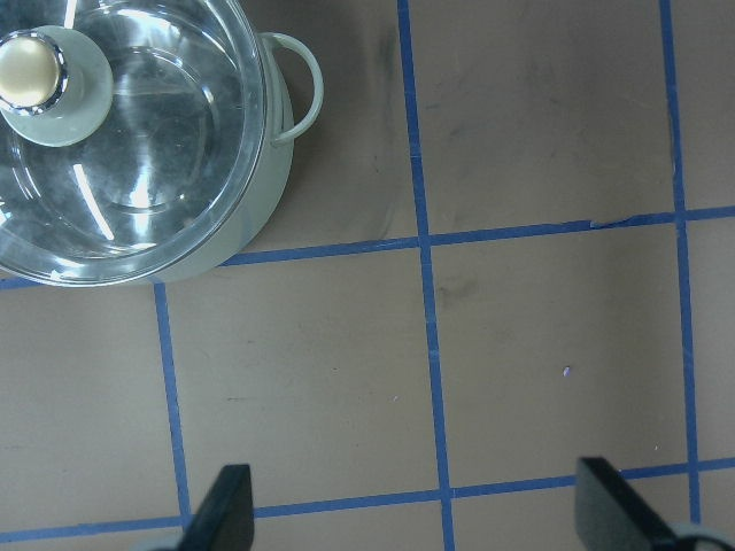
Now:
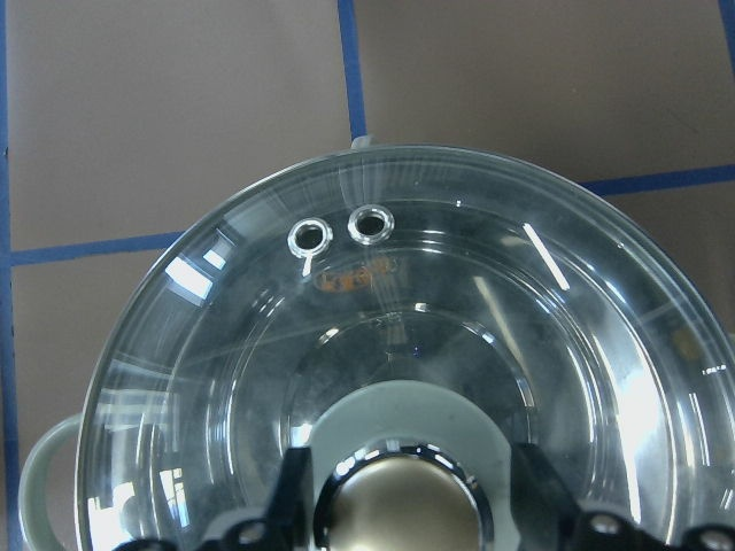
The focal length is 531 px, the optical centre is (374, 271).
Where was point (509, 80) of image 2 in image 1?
out of view
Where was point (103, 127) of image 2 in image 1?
out of view
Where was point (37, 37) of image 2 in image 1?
out of view
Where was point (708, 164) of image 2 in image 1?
out of view
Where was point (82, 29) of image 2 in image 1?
out of view
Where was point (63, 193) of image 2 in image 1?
out of view
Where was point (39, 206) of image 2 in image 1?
out of view
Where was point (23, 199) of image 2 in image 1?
out of view
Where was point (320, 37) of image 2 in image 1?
out of view
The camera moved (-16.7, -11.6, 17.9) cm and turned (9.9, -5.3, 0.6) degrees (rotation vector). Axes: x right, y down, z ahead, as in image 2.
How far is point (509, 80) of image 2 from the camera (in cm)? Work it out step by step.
Same point in image 1: out of view, so can't triangulate
Depth by eye ~ 33.6 cm
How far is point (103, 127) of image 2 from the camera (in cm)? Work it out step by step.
Same point in image 1: out of view, so can't triangulate
Depth by eye ~ 35.3 cm
